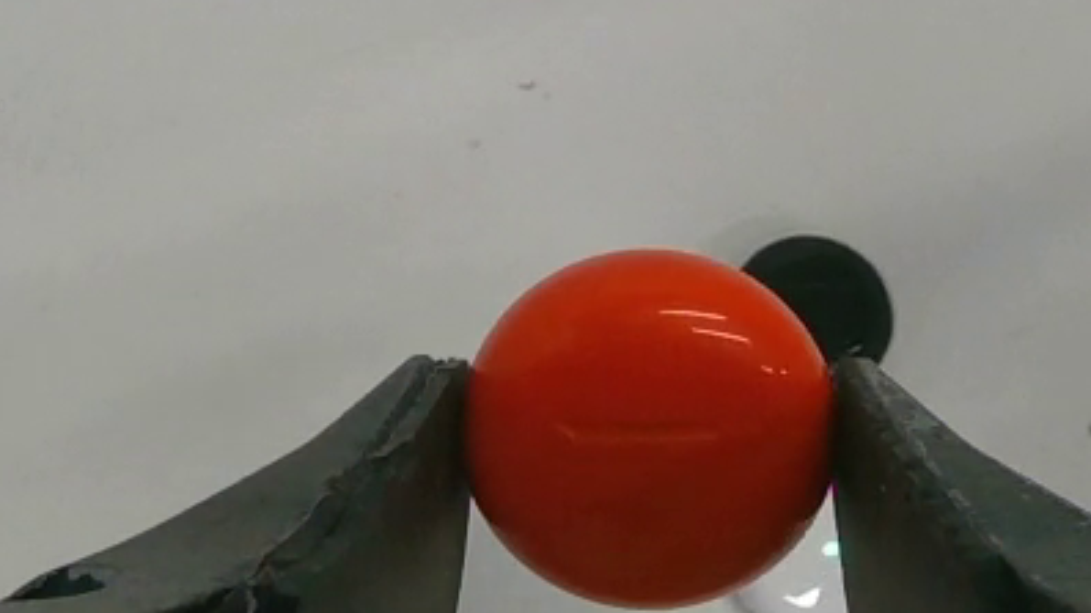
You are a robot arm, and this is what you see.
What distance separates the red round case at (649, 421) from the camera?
The distance between the lens and the red round case at (649, 421) is 12.9 cm.
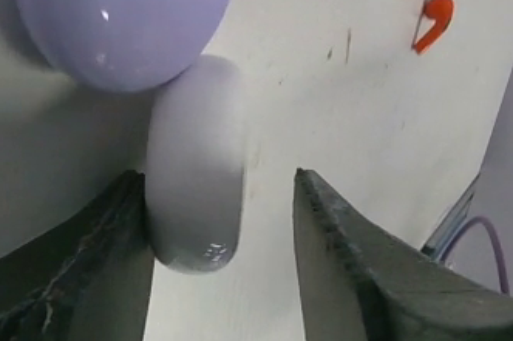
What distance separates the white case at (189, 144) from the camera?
The distance between the lens and the white case at (189, 144) is 11.4 cm.
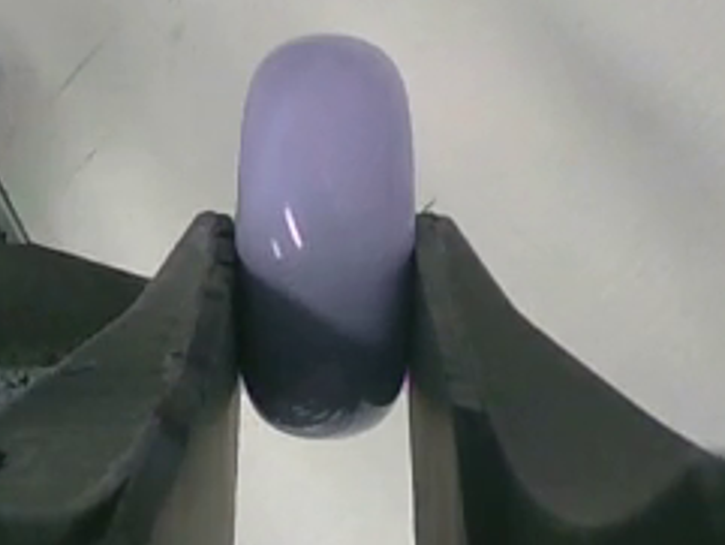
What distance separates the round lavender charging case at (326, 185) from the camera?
The distance between the lens and the round lavender charging case at (326, 185) is 12.5 cm.
